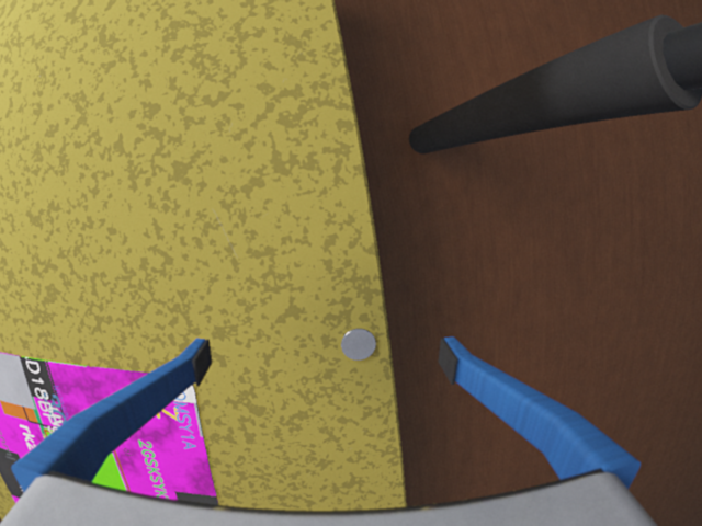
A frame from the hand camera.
Which is the closer of the two, pixel [582, 275] or pixel [3, 210]? pixel [3, 210]
Is the coin at [358, 344] less than 40cm away from where the picture was taken? yes
Given 50cm, is pixel [95, 206] nearer the camera than that? yes
